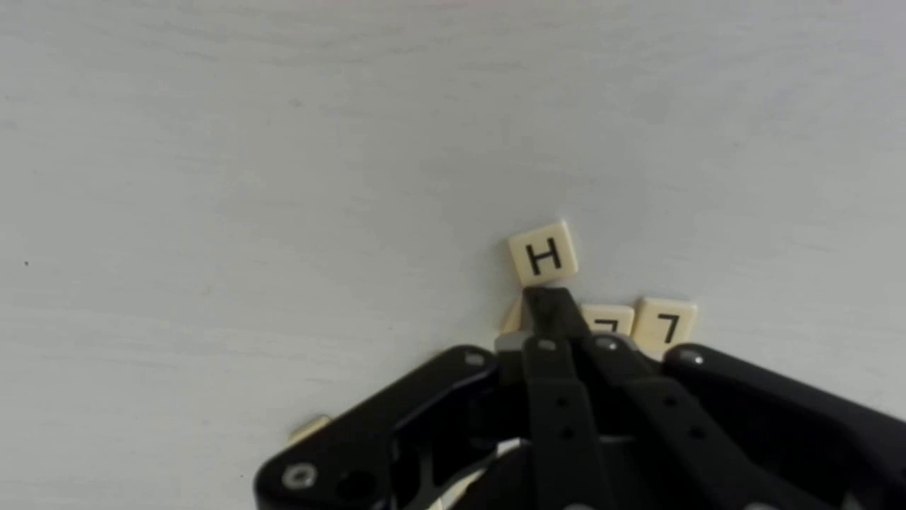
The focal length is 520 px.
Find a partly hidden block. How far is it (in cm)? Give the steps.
Pixel: (665, 316)
Edge pixels: (635, 324), (690, 332)
Apparent size = √((690 - 635)² + (332 - 324)²) = 56 px
Actual size ≈ 2.0 cm
Distance = focal length · actual size / apparent size = 520 · 2.0 / 56 = 18.6 cm
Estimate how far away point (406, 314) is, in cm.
17.6
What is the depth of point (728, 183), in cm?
15.9
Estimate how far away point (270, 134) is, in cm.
15.0
